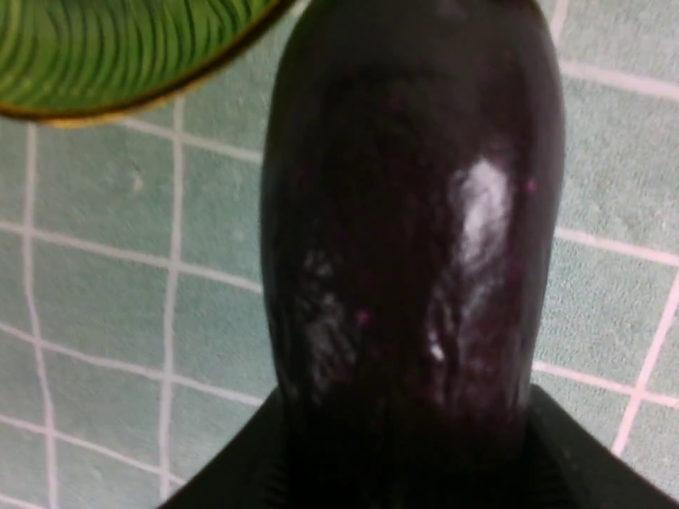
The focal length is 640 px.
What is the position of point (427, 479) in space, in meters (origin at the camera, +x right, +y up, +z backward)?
(0.011, -0.029, -0.081)

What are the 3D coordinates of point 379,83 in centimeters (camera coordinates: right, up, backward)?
(0.5, 2.1, -7.9)

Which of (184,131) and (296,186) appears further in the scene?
(184,131)

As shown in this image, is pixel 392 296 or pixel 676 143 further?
pixel 676 143

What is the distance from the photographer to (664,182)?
0.159m

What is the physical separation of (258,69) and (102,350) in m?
0.113

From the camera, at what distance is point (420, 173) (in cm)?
7.7

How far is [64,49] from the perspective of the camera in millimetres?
169

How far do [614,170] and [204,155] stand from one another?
0.376 feet

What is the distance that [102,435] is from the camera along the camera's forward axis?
24.3 cm

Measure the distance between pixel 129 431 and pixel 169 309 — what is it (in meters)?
0.057

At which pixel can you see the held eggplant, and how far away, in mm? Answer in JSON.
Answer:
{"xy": [412, 212], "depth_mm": 78}

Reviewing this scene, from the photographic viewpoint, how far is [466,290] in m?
0.079

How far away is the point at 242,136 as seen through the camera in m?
0.186

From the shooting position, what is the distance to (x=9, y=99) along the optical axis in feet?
0.528

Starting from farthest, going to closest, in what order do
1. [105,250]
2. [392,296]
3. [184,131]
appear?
[105,250], [184,131], [392,296]

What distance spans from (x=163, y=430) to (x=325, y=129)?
0.183m

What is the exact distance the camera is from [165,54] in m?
0.158
